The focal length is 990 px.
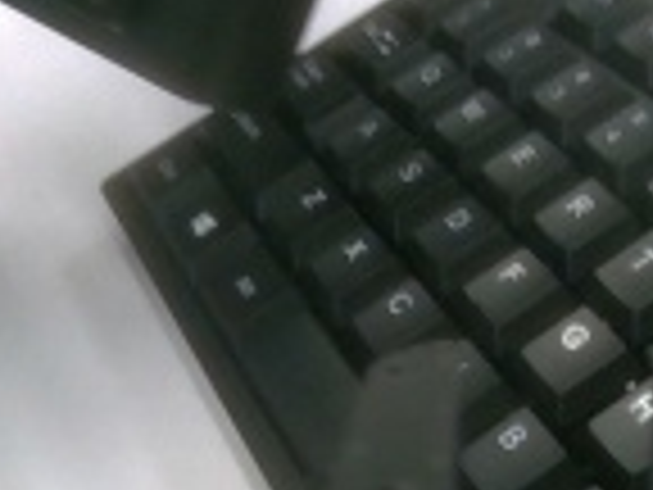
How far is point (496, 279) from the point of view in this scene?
176 mm

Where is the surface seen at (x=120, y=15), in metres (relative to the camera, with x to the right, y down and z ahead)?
(-0.025, -0.028, 0.130)

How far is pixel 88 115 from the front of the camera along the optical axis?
29.5cm

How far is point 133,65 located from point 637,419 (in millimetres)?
88

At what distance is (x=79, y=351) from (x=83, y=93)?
0.099m

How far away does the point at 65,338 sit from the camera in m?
0.237

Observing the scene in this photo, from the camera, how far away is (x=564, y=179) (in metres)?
0.187

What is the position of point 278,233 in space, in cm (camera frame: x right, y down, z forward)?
(-0.9, -0.2, 20.8)

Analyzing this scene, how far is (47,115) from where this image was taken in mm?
302

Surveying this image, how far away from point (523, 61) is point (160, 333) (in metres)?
0.099

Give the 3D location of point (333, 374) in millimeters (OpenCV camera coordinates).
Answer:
(2, 23, 178)

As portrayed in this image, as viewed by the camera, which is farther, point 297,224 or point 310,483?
point 297,224

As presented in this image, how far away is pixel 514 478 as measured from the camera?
5.83 inches

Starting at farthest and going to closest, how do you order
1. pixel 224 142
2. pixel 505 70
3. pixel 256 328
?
1. pixel 224 142
2. pixel 505 70
3. pixel 256 328

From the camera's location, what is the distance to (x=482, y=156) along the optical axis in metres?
0.200

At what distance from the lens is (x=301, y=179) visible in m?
0.215

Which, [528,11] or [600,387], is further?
[528,11]

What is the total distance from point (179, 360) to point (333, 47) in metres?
0.084

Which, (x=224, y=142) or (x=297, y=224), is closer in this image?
(x=297, y=224)

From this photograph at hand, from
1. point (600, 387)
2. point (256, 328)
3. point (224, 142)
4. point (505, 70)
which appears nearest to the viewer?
point (600, 387)

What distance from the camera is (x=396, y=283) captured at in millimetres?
186

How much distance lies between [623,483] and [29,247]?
17.3cm
